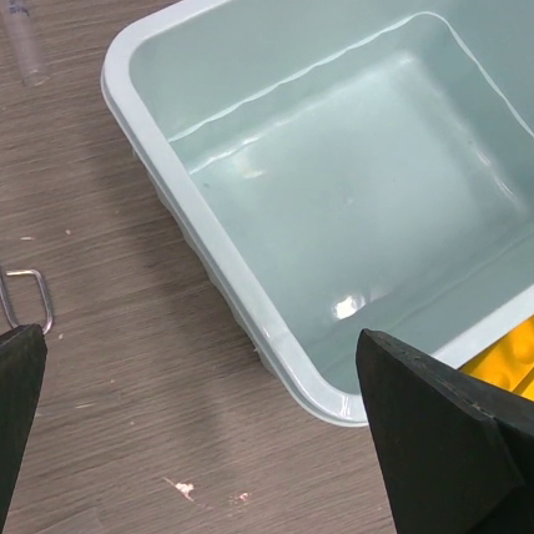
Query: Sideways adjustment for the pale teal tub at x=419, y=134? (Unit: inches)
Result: It's 6.7 in to the right.
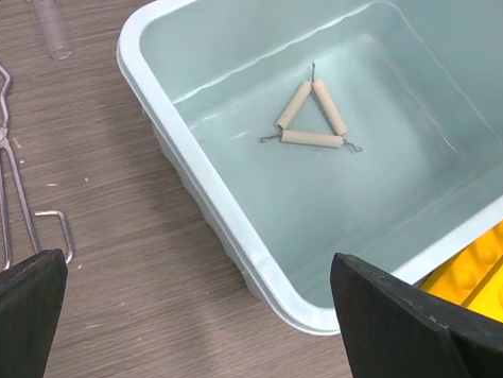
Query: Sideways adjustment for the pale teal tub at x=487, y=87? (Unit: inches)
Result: It's 9.4 in to the right.
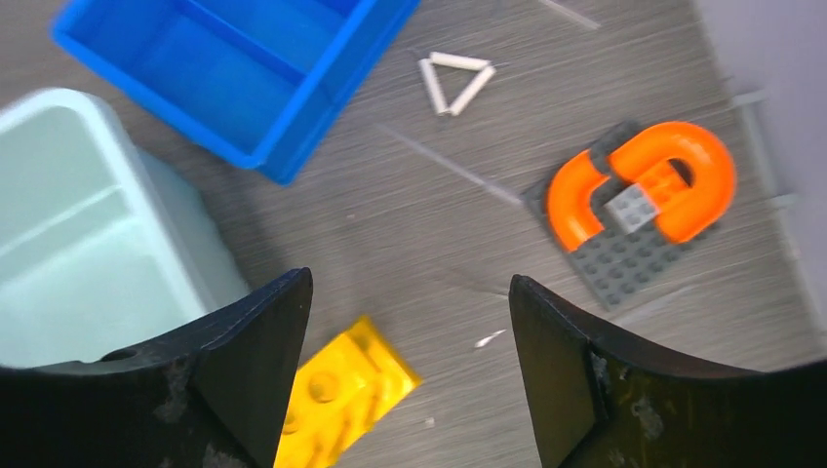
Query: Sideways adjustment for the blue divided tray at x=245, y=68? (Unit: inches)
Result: It's 6.3 in to the left.
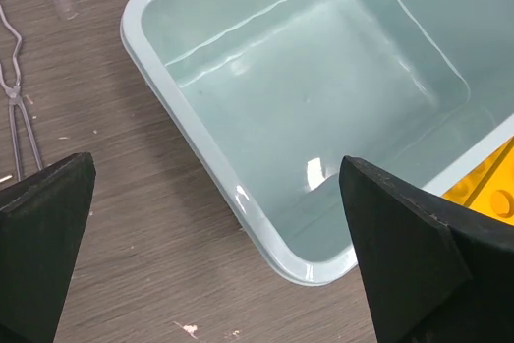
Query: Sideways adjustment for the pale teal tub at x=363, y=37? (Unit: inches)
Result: It's 6.0 in to the right.
